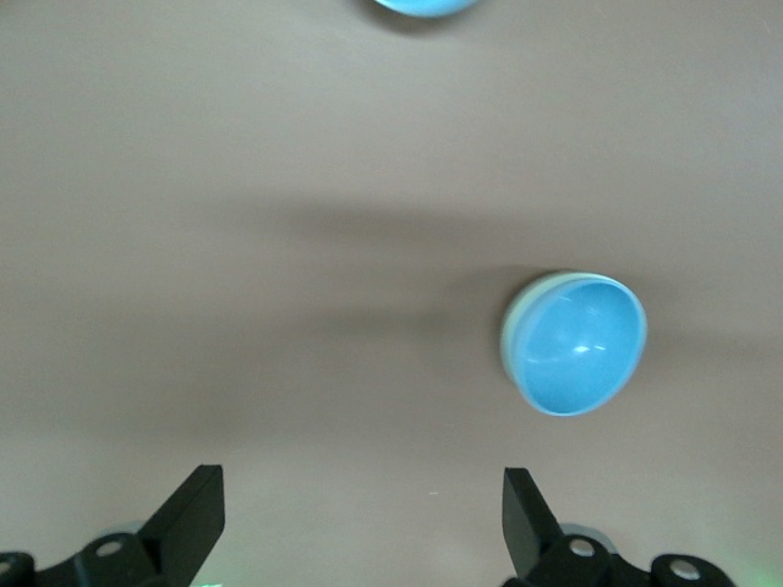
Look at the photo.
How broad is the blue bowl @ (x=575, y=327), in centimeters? 13.7 centimeters
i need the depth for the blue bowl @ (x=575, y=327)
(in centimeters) 48.9 centimeters
